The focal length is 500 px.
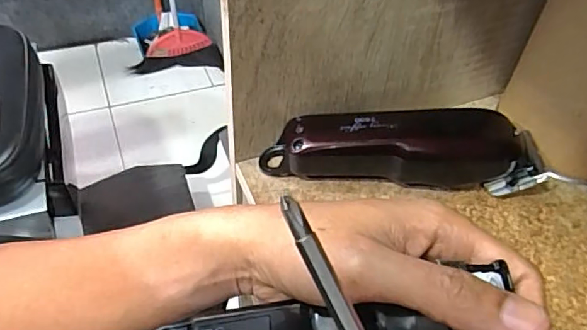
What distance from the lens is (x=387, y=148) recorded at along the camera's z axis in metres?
0.316

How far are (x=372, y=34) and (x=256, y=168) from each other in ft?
0.380

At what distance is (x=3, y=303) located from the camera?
30.8 cm

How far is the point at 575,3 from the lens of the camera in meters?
0.297

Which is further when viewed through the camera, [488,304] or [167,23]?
[167,23]

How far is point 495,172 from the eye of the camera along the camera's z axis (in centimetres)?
32.0

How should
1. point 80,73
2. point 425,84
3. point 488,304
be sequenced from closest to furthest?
point 488,304 < point 425,84 < point 80,73

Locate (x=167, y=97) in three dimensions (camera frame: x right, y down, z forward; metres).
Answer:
(-0.449, -0.240, 1.792)

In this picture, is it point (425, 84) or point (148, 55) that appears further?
point (148, 55)

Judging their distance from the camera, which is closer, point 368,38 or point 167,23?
point 368,38

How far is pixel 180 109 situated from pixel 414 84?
145.7 centimetres

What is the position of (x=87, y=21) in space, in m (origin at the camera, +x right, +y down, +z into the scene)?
(-0.782, -0.543, 1.912)

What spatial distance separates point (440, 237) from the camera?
0.226m

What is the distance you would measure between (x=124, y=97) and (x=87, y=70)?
0.686ft

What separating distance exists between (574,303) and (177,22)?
6.418 feet

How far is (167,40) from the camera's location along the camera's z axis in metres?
1.872

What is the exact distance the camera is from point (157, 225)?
27.6 centimetres

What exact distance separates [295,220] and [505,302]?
3.68 inches

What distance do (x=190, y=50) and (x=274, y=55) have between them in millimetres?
1698

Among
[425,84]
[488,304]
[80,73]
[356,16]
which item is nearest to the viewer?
[488,304]

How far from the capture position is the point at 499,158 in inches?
12.25

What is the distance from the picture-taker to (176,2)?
2.029 m

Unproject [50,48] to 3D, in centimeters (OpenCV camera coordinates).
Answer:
(-91.9, -44.1, 190.5)
